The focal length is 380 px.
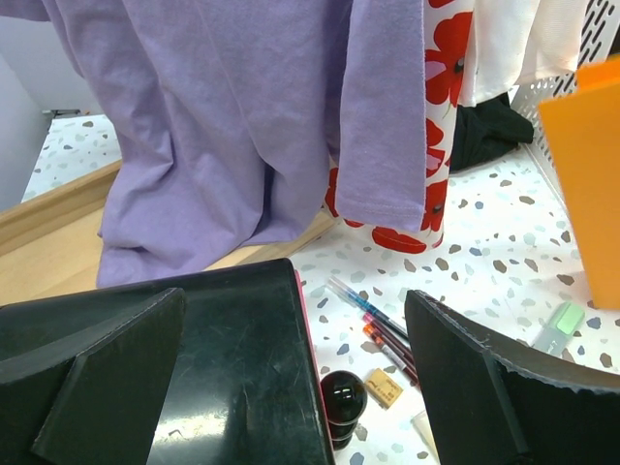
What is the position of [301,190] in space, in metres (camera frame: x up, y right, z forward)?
(0.041, -0.013, 0.340)

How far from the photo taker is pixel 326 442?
18.3 cm

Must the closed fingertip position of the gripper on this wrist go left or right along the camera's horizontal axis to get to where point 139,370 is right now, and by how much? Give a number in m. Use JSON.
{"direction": "left", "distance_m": 0.042}

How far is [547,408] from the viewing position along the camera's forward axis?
60 millimetres

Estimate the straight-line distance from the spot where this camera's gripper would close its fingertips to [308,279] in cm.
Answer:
30.1

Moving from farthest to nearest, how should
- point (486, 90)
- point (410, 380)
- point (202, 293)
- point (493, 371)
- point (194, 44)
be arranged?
point (410, 380) → point (194, 44) → point (486, 90) → point (202, 293) → point (493, 371)

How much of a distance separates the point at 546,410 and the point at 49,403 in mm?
88

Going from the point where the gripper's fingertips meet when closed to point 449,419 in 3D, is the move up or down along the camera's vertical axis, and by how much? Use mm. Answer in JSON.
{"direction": "down", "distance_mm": 26}

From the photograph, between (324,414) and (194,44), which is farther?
(194,44)

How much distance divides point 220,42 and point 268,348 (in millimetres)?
207

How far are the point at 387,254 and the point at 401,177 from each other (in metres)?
0.231

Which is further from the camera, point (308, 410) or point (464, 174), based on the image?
point (464, 174)

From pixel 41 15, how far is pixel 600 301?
2.275ft

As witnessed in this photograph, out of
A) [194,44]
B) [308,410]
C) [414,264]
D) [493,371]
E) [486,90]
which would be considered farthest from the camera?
[414,264]

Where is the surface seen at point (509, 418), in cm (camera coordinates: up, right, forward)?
(-3.5, 3.7, 7.2)

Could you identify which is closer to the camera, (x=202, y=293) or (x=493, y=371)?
(x=493, y=371)

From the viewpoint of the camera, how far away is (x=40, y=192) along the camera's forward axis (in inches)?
20.70

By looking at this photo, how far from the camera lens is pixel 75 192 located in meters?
0.466

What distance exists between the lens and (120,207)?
16.27 inches

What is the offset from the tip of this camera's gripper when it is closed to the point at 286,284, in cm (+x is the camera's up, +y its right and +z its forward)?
(-0.6, -1.0, 8.5)

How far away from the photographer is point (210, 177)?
0.388 meters

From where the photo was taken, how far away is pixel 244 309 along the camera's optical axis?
0.727 ft

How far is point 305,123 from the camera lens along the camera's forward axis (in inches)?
11.06

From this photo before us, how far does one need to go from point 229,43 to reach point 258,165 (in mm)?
121

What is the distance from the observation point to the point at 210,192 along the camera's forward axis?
1.295 ft

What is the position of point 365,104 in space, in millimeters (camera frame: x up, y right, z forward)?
(79, 30, 226)

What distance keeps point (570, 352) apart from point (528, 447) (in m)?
0.414
